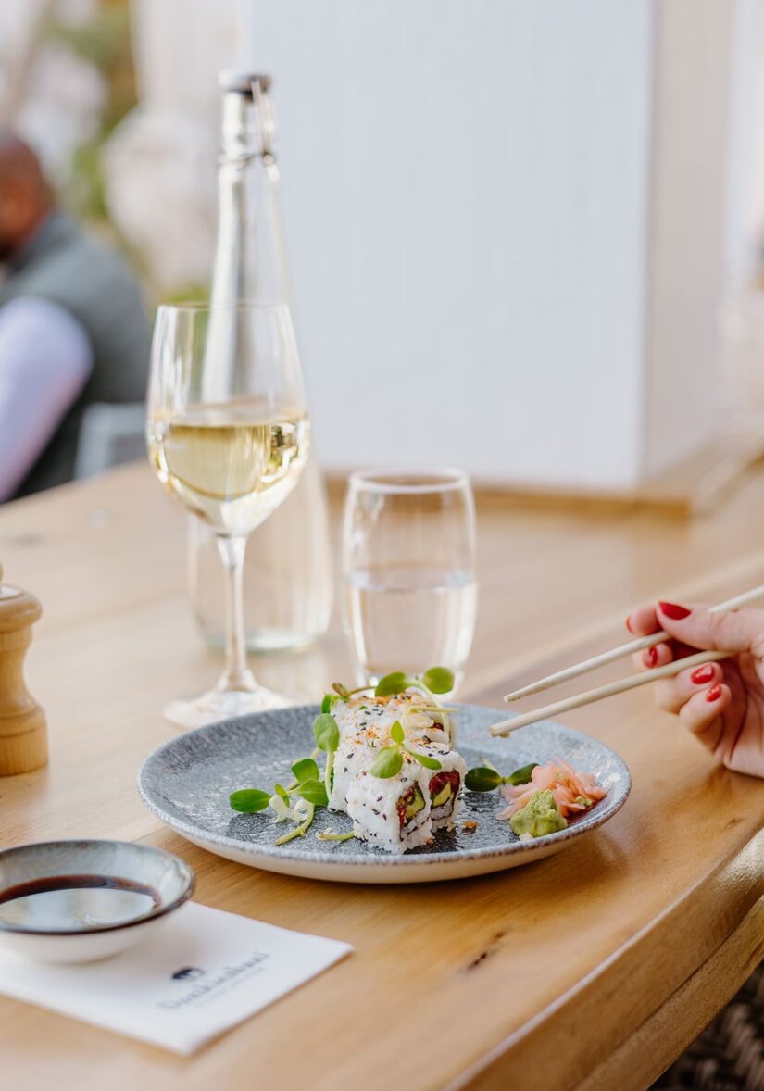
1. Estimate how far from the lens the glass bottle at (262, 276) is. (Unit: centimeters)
127.9 cm.
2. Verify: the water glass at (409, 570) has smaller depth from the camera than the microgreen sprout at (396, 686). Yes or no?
No.
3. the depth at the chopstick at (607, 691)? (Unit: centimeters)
100.1 cm.
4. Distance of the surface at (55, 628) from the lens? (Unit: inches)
52.6 in.
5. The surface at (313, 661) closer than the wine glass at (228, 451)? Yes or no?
No.
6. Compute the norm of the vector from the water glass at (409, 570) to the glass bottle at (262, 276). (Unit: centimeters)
21.9 cm.
